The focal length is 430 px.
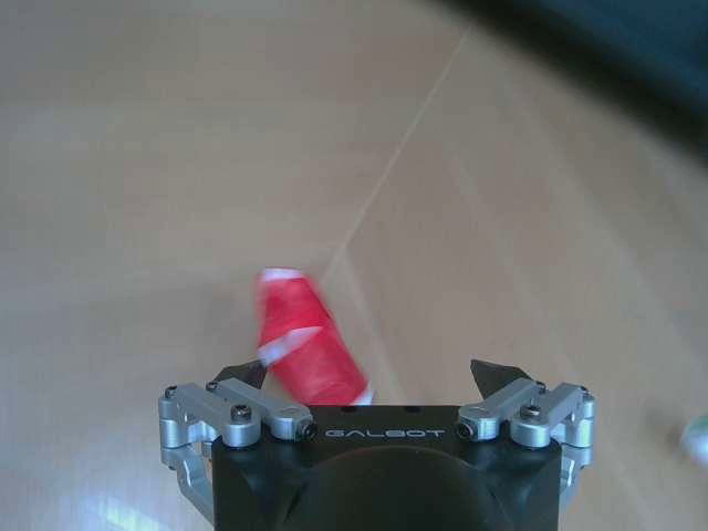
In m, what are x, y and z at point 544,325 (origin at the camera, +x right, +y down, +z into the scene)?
(0.153, 0.043, 0.337)

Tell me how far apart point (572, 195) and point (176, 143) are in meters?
0.30

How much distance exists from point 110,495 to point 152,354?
4.04 inches

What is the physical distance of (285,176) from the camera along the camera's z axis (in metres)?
0.37

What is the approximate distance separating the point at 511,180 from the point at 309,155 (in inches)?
6.70

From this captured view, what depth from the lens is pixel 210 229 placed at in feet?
1.20

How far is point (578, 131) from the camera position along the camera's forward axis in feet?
1.12

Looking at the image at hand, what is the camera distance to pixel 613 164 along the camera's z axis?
328 mm

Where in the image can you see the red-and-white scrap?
(304, 349)

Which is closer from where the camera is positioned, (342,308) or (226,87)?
(226,87)

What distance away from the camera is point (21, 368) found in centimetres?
30.9

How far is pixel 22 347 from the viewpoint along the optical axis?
1.016 feet

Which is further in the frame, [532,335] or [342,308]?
[342,308]

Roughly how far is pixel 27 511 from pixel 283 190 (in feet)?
0.96

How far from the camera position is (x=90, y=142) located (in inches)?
11.01

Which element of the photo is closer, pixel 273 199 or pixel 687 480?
pixel 687 480

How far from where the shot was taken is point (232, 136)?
0.32 m

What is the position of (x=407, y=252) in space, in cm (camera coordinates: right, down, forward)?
(5.8, -1.8, 42.8)
